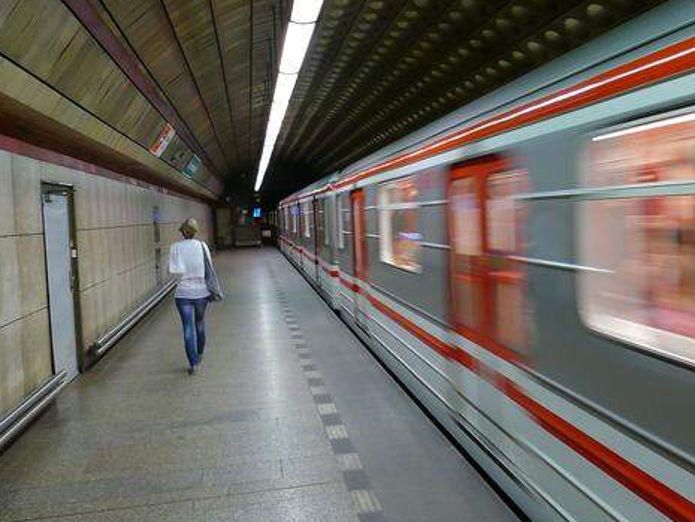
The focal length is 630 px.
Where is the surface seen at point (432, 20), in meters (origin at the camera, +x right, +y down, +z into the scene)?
(1.05, -2.95, 7.61)

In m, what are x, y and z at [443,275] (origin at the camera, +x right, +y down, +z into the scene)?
(0.64, 0.10, 4.17)

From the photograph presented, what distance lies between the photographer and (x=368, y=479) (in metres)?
3.78

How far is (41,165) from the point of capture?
610 cm

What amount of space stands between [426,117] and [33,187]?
8.27 m

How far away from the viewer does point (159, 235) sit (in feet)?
44.4

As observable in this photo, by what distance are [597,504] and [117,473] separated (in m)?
3.06

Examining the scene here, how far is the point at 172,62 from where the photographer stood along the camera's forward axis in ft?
26.6

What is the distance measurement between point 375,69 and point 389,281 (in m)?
5.48

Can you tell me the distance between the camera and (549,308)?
2.64 m

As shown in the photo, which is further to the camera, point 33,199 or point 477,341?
point 33,199

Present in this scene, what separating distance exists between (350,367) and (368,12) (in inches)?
168

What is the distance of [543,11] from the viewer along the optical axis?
253 inches

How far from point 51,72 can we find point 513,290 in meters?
4.03

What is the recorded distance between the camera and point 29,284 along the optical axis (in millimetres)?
5566

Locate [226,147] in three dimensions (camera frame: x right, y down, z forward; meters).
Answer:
(-3.99, -3.76, 20.93)

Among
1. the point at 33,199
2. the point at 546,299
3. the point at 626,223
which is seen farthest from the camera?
the point at 33,199

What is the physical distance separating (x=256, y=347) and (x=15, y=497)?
4.14m

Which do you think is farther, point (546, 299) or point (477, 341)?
point (477, 341)

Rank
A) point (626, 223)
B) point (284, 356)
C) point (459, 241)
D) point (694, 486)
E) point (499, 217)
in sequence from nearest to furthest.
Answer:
point (694, 486) → point (626, 223) → point (499, 217) → point (459, 241) → point (284, 356)

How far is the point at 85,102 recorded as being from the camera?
609 cm

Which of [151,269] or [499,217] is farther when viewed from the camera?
[151,269]

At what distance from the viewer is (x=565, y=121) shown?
2.43 metres
